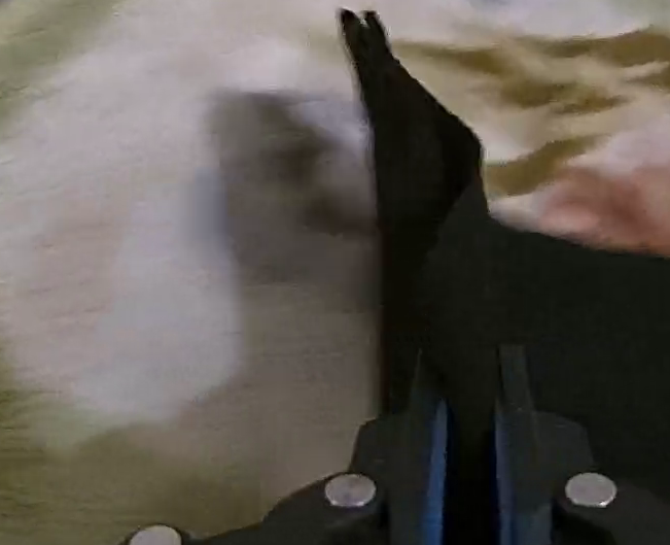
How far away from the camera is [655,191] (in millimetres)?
261

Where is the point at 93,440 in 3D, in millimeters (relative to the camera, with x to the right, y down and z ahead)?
(-58, 40, 140)

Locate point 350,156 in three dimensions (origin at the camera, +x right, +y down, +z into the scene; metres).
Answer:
(0.005, -0.039, 0.210)

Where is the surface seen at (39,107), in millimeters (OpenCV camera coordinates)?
(-94, -47, 177)

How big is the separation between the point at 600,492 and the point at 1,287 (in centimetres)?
14.5

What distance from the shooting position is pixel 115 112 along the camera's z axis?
18.6 cm

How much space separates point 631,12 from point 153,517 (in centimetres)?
40.4

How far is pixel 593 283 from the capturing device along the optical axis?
19.8 cm

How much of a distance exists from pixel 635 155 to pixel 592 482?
239mm

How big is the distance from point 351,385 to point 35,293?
3.38 inches

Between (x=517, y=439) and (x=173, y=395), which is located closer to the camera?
(x=517, y=439)

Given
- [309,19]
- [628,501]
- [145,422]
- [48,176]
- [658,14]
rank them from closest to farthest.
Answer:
1. [628,501]
2. [145,422]
3. [48,176]
4. [309,19]
5. [658,14]

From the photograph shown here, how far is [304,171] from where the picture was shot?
200mm

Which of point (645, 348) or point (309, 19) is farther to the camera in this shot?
point (309, 19)

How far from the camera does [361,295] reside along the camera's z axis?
0.18m

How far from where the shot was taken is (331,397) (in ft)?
0.52

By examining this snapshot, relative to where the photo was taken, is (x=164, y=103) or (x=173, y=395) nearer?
(x=173, y=395)

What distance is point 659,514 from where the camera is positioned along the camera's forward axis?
2.74 inches

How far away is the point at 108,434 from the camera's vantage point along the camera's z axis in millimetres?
141

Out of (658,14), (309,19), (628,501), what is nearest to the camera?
(628,501)

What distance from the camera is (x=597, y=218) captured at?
0.24 meters

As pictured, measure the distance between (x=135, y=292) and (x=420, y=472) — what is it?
100 mm

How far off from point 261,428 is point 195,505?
0.03 meters
